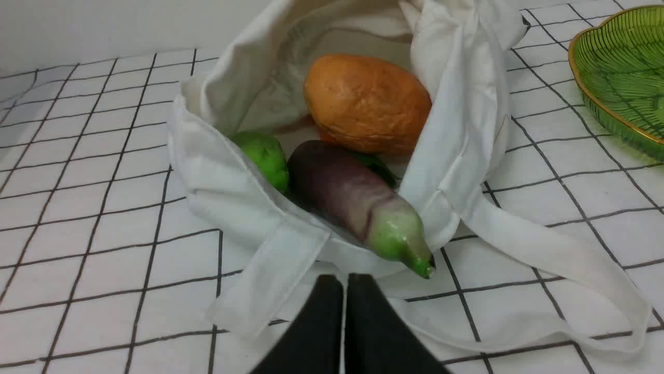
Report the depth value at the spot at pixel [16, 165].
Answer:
41 centimetres
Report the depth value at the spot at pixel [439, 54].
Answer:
30 centimetres
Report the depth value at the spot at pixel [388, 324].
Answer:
9 centimetres
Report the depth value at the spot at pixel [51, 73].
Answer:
53 centimetres
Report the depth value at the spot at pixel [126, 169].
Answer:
39 centimetres
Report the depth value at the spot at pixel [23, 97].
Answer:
50 centimetres
